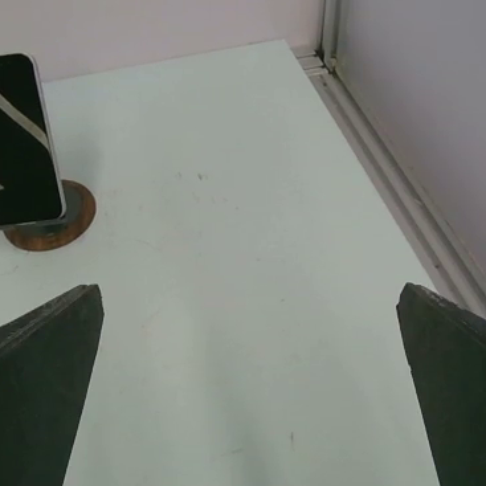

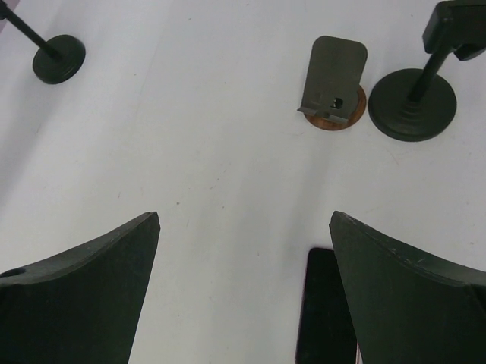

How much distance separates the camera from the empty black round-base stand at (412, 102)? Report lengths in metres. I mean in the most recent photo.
~0.405m
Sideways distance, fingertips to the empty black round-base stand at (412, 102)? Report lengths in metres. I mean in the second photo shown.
Right: 0.230m
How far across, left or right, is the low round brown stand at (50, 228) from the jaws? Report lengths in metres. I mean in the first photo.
Left: 0.193m
